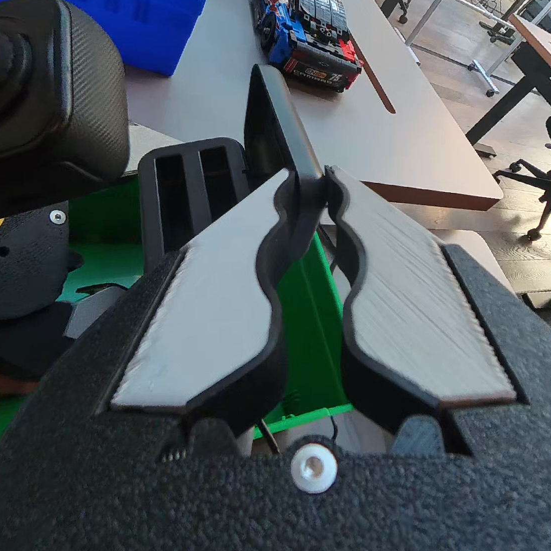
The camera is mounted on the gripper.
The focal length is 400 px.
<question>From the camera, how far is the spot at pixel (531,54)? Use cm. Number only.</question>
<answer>157</answer>
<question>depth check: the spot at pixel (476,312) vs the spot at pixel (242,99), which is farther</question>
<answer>spot at pixel (242,99)</answer>
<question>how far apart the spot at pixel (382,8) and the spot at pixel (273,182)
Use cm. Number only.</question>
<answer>326</answer>
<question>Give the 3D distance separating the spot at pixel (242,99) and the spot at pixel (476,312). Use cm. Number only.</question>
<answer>42</answer>
